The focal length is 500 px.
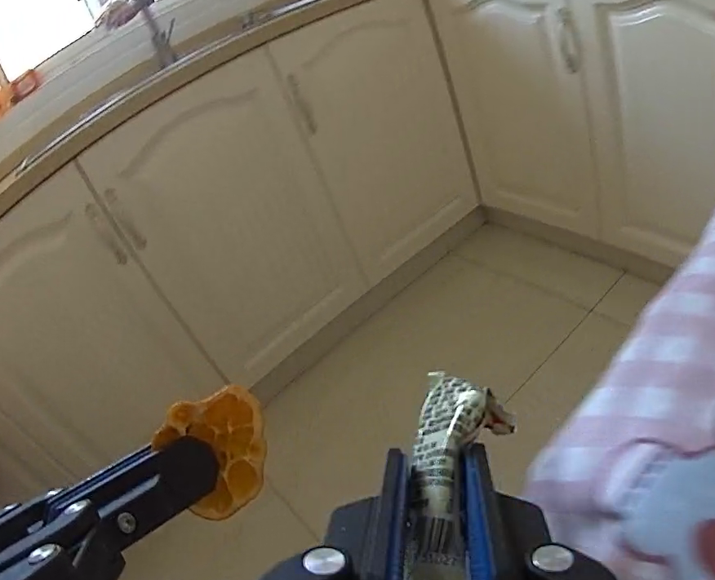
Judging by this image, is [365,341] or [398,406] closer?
[398,406]

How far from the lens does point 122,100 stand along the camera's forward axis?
0.809m

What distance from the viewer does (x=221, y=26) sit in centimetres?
135.5

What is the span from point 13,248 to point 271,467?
72.7cm

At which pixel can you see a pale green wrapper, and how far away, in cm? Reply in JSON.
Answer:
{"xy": [446, 444], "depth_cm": 11.8}

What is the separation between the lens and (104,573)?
84mm

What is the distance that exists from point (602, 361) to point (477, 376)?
0.912 ft

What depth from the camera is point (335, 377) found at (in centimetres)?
123.6

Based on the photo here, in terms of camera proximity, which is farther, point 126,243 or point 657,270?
point 657,270

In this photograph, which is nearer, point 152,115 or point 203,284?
point 152,115

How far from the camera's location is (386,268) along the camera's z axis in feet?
4.382

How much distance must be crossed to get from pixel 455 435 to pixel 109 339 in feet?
3.253

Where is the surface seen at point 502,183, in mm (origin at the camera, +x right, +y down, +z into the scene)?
(391, -298, 1330)

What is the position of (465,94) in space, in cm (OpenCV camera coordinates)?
(26.5, -51.3, 121.8)

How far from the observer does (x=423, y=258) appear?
140.2cm

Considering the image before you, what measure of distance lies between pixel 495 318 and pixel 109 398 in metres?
0.914

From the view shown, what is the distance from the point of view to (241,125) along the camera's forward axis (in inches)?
38.06

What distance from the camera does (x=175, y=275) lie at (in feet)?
3.260
